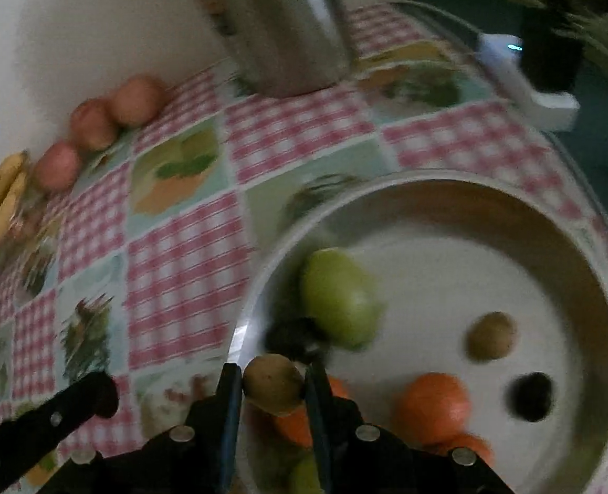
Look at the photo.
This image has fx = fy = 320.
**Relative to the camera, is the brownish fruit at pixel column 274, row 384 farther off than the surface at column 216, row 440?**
Yes

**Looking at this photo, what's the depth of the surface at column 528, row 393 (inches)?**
4.9 in

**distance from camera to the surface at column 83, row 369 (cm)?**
23.0 cm

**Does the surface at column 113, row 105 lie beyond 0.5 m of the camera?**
No

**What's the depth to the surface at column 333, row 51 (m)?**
0.264 m

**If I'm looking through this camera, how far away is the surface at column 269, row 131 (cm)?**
27.7 cm

